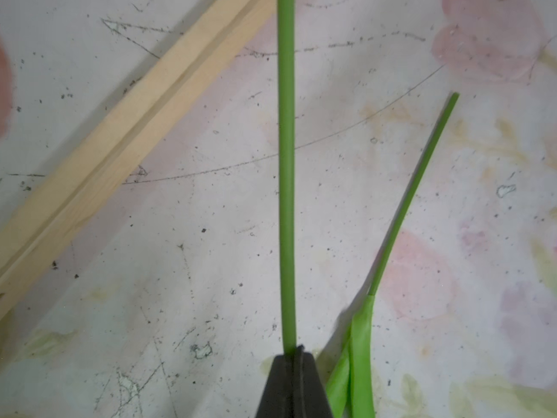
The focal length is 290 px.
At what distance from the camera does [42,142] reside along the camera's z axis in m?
0.186

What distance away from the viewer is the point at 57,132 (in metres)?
0.187

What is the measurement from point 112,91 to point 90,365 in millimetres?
159

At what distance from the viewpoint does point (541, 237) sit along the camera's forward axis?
220 mm

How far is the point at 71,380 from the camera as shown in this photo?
0.175 metres

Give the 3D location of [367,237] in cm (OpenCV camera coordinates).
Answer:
(6.4, 1.9, 20.4)

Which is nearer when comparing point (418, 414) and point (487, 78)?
point (418, 414)

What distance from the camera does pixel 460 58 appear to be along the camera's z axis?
0.226 m

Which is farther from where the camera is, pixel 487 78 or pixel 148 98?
pixel 487 78

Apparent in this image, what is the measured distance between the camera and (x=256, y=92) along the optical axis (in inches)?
8.03

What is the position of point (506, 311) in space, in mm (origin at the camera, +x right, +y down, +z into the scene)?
(175, 73, 211)

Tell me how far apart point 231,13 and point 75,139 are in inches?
4.78

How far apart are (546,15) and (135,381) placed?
0.416m

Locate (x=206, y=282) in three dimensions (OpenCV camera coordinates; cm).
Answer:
(-4.6, 4.4, 18.9)

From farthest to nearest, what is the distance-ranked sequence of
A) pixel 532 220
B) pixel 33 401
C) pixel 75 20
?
pixel 532 220
pixel 75 20
pixel 33 401

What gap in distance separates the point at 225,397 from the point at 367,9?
0.914 feet

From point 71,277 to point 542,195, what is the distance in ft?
1.137

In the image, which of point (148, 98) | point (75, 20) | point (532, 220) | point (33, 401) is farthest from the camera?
point (532, 220)

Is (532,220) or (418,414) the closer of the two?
(418,414)

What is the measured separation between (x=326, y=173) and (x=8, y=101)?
20.5cm

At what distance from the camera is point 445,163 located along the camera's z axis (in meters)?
0.216

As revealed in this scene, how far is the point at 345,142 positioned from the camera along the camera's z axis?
0.208m

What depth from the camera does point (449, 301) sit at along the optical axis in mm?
207
